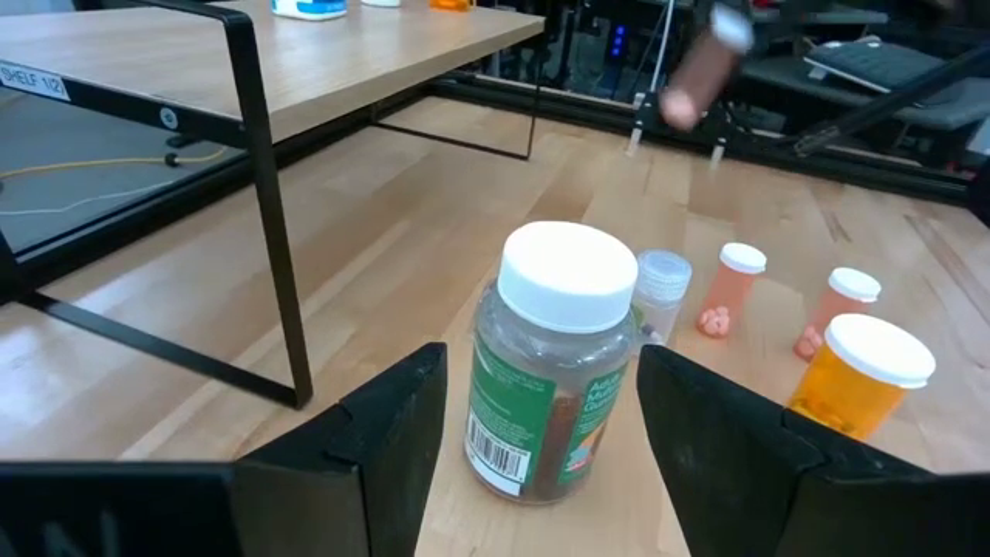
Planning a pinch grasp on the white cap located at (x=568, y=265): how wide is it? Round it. 0.05m
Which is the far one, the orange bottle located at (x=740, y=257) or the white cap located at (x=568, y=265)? the orange bottle
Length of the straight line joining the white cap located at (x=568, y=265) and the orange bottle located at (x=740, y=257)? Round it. 0.18m
